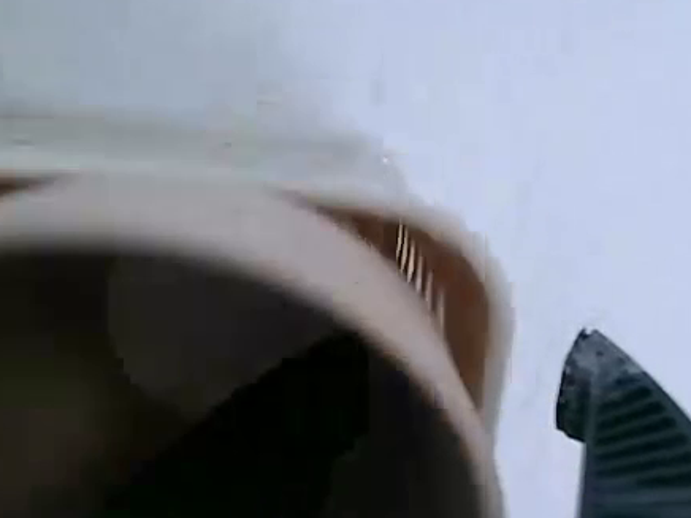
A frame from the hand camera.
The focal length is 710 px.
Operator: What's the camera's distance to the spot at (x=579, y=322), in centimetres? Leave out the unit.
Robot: 25.3
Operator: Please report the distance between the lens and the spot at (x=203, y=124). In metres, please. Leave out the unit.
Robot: 0.244
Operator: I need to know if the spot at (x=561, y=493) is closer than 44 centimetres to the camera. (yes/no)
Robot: yes
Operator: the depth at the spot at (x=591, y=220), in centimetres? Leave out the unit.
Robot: 24.7
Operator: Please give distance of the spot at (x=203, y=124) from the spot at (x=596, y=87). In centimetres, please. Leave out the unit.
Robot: 13.4
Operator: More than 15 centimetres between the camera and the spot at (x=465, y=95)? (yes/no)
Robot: yes
